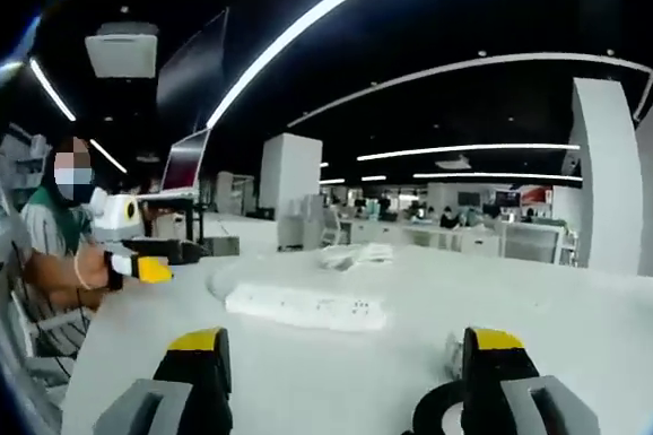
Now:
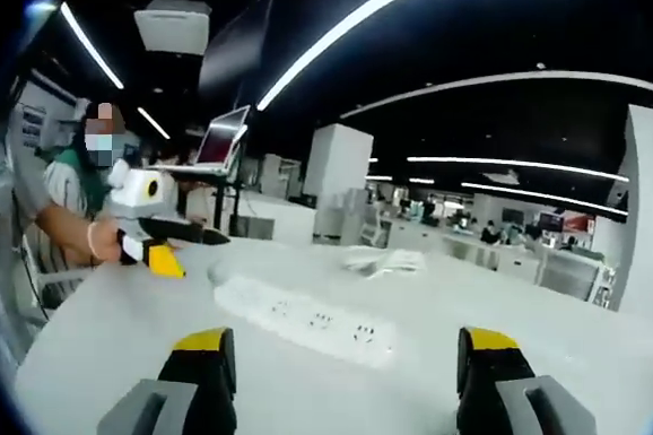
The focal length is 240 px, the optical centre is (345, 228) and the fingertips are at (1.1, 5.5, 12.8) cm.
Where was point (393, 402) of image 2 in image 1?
[386, 364]
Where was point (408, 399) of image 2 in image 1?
[401, 356]
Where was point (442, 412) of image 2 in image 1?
[438, 353]
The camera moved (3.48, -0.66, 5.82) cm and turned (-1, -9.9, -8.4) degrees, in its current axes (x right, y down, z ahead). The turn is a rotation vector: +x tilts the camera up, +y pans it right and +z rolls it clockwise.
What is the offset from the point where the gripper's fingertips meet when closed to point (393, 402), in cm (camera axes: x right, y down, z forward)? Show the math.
In image 1: (386, 364)
Lens distortion: too large to triangulate
Estimated depth ≈ 15.7 cm
Right of the camera ≈ 4.0 cm
Down from the camera ≈ 14.5 cm
From the fingertips = (right, down, depth) − fingertips = (4.0, 14.5, 15.7) − (1.1, 5.5, 12.8) = (2.9, 9.0, 2.9) cm
Would the fingertips close on that exact spot? no
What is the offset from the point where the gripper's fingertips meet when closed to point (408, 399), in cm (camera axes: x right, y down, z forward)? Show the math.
In image 1: (401, 356)
Lens distortion: too large to triangulate
Estimated depth ≈ 16.1 cm
Right of the camera ≈ 5.3 cm
Down from the camera ≈ 14.6 cm
From the fingertips = (right, down, depth) − fingertips = (5.3, 14.6, 16.1) − (1.1, 5.5, 12.8) = (4.2, 9.1, 3.3) cm
Would the fingertips close on that exact spot? no
